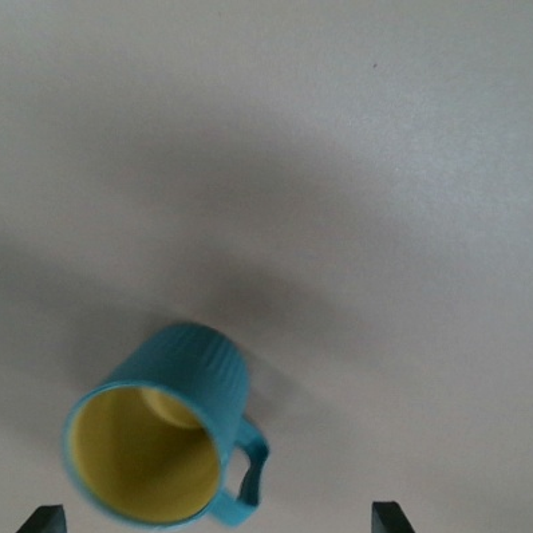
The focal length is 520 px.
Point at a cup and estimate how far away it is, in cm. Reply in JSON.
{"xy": [164, 429], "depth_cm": 33.6}
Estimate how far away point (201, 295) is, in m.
0.319
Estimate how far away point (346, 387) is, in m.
0.324
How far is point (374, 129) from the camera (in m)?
0.276
